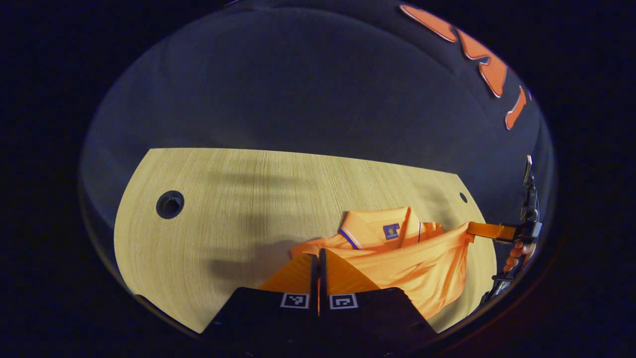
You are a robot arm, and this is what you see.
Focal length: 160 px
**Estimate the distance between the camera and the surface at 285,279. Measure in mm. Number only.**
86

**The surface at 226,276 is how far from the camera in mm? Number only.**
159

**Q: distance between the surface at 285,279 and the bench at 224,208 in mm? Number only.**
199

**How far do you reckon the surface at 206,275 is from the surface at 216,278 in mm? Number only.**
17

